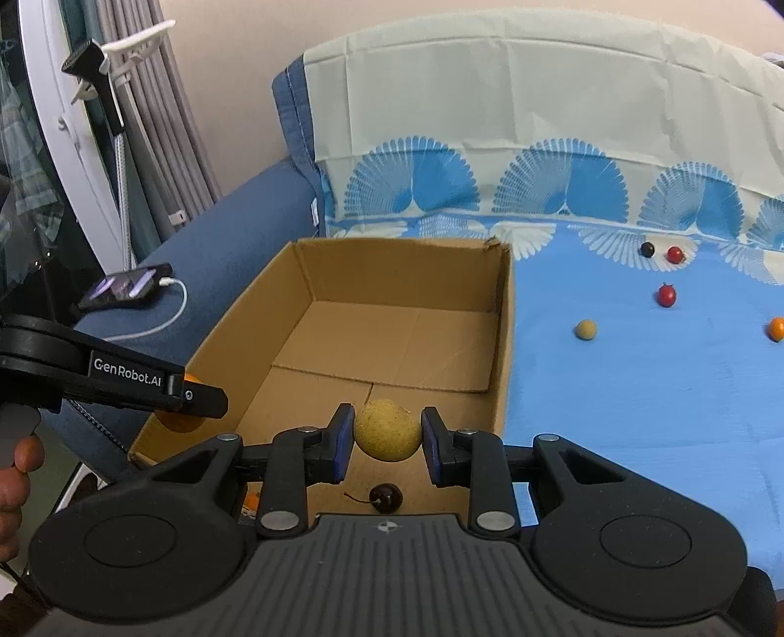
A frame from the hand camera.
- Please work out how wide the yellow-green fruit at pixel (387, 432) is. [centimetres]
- 2.4 cm
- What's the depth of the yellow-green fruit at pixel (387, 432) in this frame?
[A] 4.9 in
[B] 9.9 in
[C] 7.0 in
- A
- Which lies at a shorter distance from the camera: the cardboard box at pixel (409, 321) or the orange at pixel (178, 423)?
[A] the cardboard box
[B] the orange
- B
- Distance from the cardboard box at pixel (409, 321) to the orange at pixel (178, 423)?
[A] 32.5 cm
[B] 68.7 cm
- A
